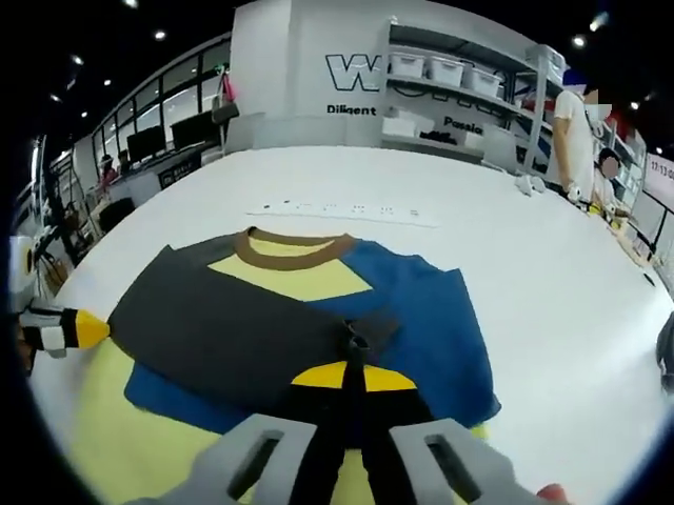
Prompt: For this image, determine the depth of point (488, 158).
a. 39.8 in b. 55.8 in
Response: b. 55.8 in

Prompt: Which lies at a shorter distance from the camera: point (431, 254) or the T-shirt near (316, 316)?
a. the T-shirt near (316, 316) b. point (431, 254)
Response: a. the T-shirt near (316, 316)

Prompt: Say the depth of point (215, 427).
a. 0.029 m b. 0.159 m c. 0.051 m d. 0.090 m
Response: d. 0.090 m

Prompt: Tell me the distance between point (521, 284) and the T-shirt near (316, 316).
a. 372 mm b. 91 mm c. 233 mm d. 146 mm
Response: c. 233 mm

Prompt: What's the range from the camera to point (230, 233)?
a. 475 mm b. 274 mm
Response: b. 274 mm

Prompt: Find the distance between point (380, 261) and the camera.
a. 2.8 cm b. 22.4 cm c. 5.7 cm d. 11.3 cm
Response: b. 22.4 cm

